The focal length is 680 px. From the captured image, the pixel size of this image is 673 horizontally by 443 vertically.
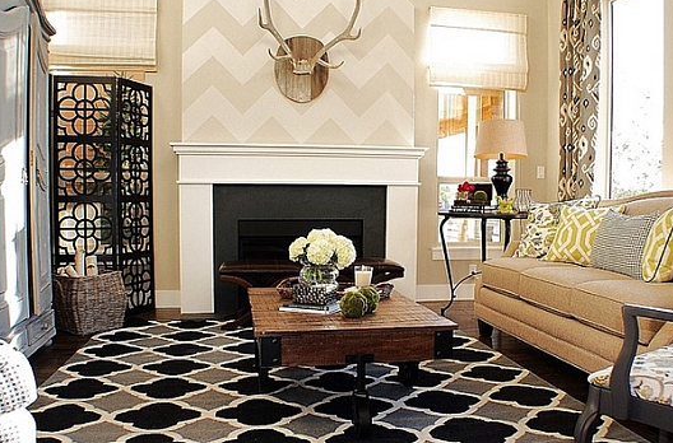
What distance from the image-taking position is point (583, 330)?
3.24 metres

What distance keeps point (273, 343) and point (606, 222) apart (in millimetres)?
2209

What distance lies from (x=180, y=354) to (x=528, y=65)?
4.01 metres

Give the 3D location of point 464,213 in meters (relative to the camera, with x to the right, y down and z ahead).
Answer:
(0.97, -0.06, 5.13)

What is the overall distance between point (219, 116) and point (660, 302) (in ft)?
12.3

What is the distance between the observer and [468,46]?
235 inches

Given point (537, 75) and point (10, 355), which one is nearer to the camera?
point (10, 355)

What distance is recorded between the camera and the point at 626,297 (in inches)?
118

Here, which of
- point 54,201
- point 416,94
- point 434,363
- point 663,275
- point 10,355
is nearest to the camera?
point 10,355

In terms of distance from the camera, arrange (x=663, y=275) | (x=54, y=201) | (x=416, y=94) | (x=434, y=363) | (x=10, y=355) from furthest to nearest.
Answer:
(x=416, y=94) > (x=54, y=201) > (x=434, y=363) > (x=663, y=275) > (x=10, y=355)

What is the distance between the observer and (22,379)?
1.84 meters

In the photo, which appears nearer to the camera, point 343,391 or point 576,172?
point 343,391

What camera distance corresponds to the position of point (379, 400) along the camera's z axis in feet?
10.3

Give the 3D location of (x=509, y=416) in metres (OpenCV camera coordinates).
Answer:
(0.75, 0.85, 2.91)

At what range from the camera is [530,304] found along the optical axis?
3838mm

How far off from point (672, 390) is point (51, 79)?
4539 mm

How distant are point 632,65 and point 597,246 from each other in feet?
6.71

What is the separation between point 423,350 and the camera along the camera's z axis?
9.33 ft

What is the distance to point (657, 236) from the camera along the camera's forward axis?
3.37m

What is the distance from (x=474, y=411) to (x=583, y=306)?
0.77 m

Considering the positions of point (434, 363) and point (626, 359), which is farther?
point (434, 363)

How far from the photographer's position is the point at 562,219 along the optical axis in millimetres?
4304

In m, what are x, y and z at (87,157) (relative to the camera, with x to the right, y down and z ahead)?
(-1.86, -0.48, 5.17)
